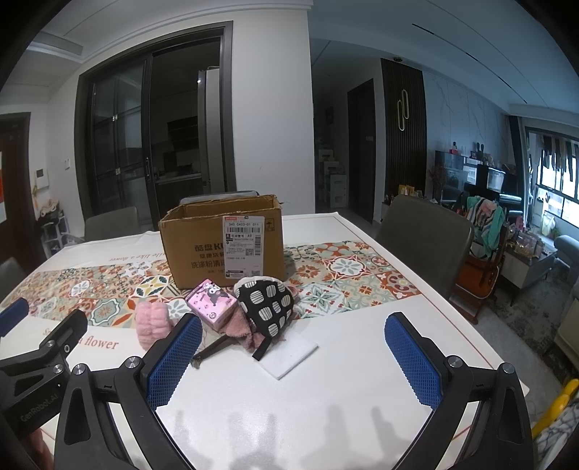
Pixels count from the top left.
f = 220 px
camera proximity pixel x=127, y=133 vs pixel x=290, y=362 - Pixel x=290, y=362
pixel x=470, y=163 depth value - 240cm
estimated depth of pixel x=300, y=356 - 27cm
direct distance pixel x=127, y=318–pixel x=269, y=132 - 147cm
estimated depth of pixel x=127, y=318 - 32cm
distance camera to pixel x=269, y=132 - 142cm
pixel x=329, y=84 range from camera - 310cm
